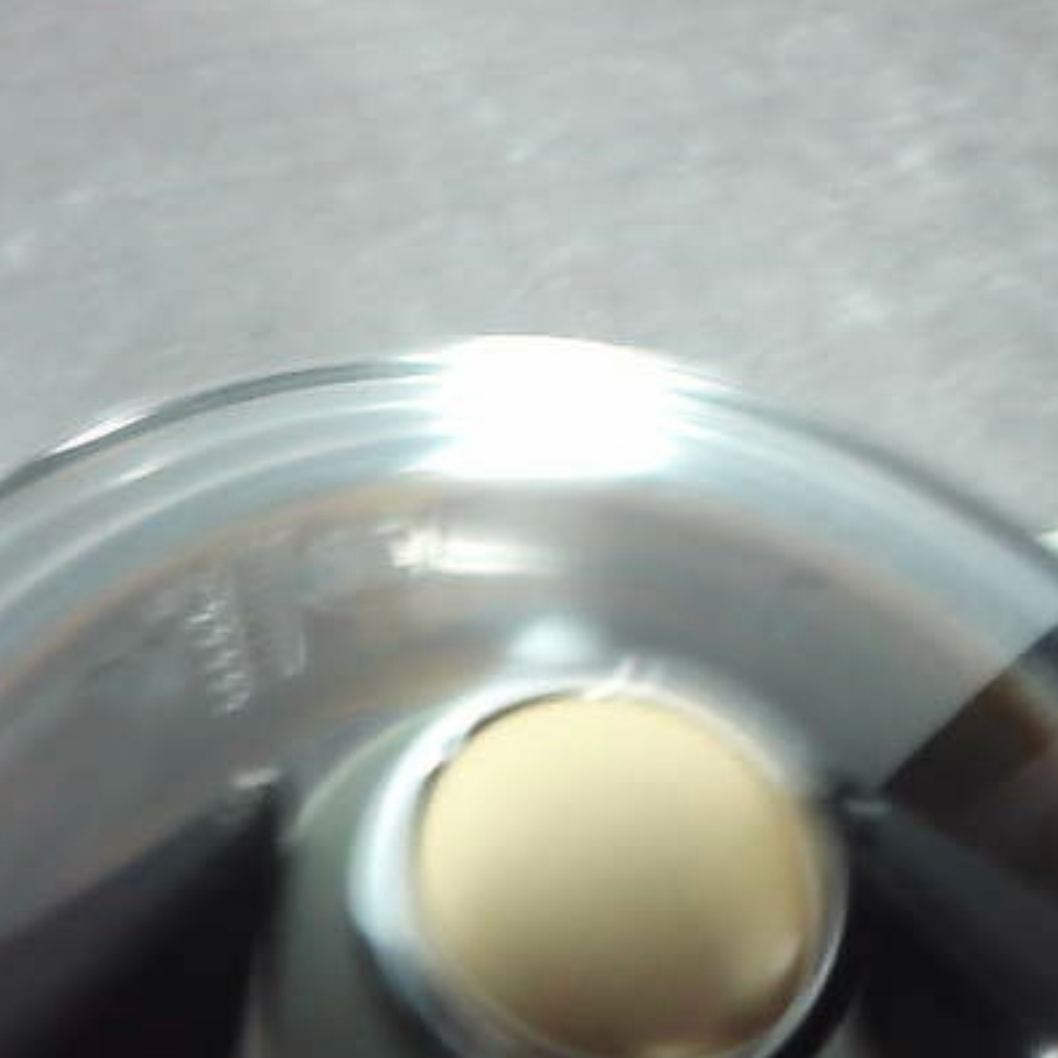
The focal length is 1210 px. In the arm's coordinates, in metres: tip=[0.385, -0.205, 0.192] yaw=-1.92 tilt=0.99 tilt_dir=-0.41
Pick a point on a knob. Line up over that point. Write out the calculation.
Knob: at (606, 874)
Where the gripper would land: (547, 815)
Gap right in the picture ~ 0.004 m
Gap up in the picture ~ -0.012 m
Picture right, in the arm's axes = (cos(yaw), sin(yaw)) = (cos(-1.92), sin(-1.92)) = (-0.342, -0.940)
Picture up, in the arm's axes = (-sin(yaw), cos(yaw)) = (0.940, -0.342)
Move = gap right * picture right + gap up * picture up = 0.004 * (-0.342, -0.940) + (-0.012) * (0.940, -0.342) = (-0.013, 0.000) m
Goal = tip + move = (0.385, -0.205) + (-0.013, 0.000) = (0.372, -0.205) m
Distance to move = sqrt((-0.013)**2 + 0.000**2) = 0.013 m
Lined up before the move (within 0.02 m)? 0.013 < 0.02, so yes
